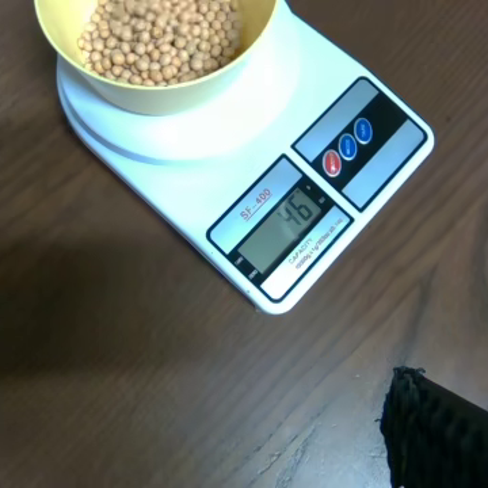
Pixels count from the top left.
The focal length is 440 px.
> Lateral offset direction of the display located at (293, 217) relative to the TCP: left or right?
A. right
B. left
A. right
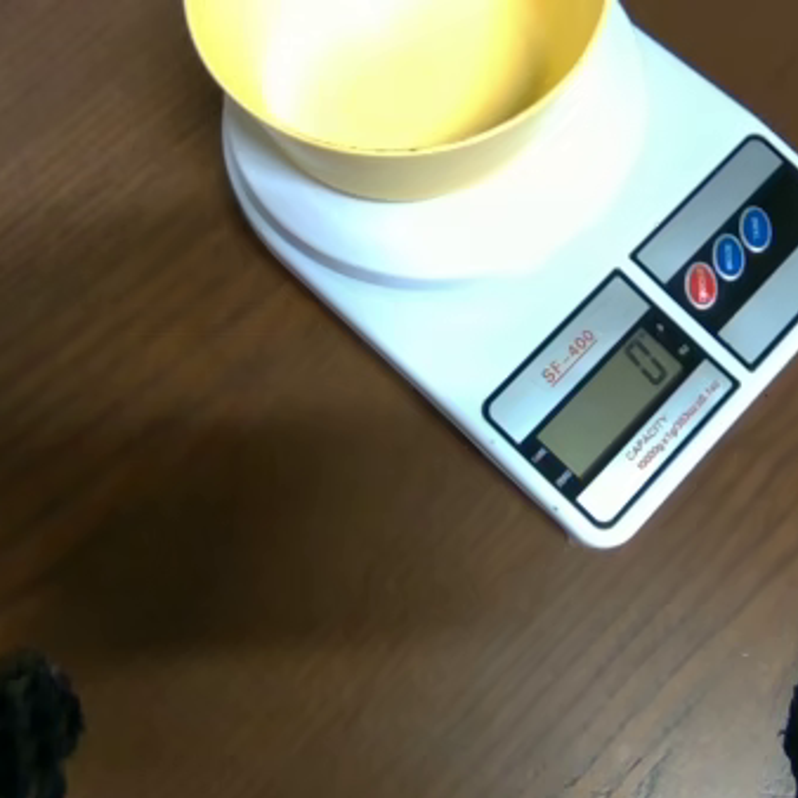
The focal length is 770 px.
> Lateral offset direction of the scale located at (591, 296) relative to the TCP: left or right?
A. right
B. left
A. right
